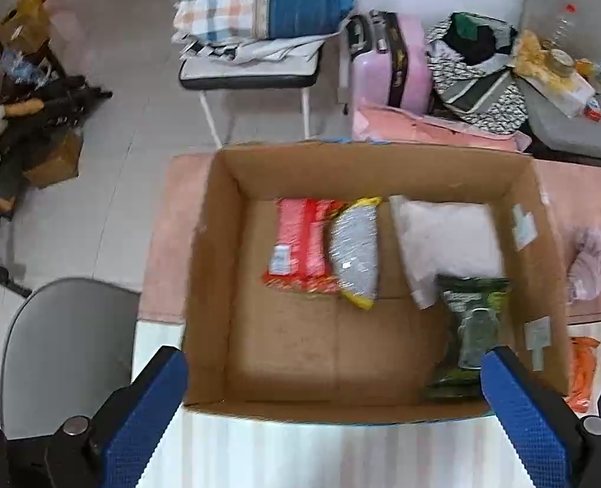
Question: What distance separates point column 359, row 343 from the camera? I need it in millimetres. Tell me briefly.
Answer: About 383 millimeters.

Question: Distance from camera: which is greater, point column 269, row 352 or point column 186, row 17? Tell me briefly.
Answer: Point column 186, row 17 is farther.

Question: Ranking point column 541, row 300 and point column 255, row 38 by distance from the camera, which comes out farther? Tell me briefly.
Answer: Point column 255, row 38, I'd say.

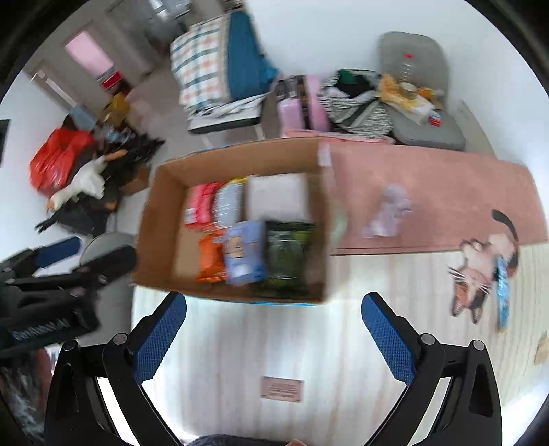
Question: What distance separates point column 248, row 292 from the camera? I need it in millimetres. Tell me briefly.
Answer: About 342 millimeters.

Question: Distance from camera: which is greater, point column 190, row 223 or point column 212, row 59? Tell me briefly.
Answer: Point column 212, row 59 is farther.

Question: Ranking point column 259, row 330 and point column 243, row 126 by distance from the camera, which comes out farther? Tell me briefly.
Answer: Point column 243, row 126, I'd say.

